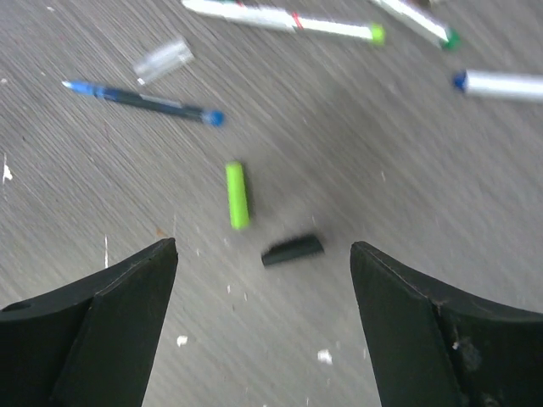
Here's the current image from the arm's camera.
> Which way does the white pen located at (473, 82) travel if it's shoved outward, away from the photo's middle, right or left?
right
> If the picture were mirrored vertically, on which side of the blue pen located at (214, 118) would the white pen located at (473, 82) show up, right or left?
right
